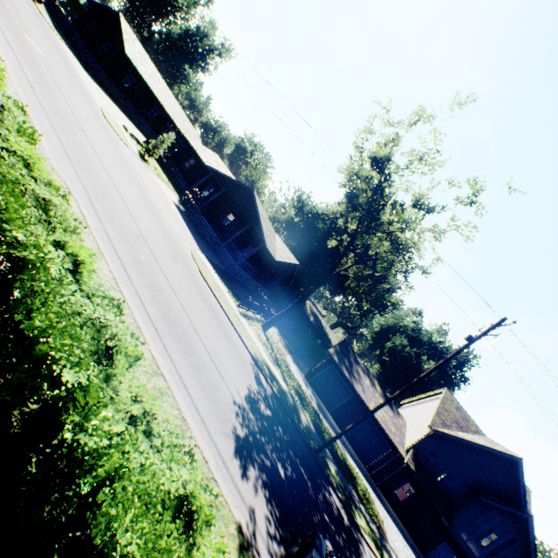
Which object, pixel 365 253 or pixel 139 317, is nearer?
pixel 139 317

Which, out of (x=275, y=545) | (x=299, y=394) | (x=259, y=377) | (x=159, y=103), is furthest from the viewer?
(x=159, y=103)

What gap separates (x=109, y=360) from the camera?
380 cm

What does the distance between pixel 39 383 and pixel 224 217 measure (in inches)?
1258

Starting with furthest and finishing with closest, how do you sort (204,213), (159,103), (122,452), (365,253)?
(365,253) > (159,103) > (204,213) > (122,452)

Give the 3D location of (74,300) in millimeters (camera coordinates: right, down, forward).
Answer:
(-2632, 275, 3592)

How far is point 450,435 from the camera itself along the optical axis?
24250 millimetres

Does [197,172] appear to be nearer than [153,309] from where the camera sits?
No

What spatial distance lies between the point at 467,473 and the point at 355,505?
15.7 meters

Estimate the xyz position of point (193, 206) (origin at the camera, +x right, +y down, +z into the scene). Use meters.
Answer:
(-8.80, -7.54, 28.89)

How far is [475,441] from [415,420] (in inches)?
217

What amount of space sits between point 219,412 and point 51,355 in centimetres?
645

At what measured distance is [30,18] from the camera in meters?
21.1

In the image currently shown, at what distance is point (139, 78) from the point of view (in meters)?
35.2

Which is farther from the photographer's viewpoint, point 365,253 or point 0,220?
point 365,253

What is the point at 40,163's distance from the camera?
4.99 m

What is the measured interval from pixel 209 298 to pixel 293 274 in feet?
79.6

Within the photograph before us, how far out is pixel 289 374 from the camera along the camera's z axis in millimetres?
21438

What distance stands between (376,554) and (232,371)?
10930mm

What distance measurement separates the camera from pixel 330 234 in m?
45.9

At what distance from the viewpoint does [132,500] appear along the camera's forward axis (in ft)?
8.52

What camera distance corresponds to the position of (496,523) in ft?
82.7

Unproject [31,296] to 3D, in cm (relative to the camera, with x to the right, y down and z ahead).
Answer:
(-299, 21, 337)
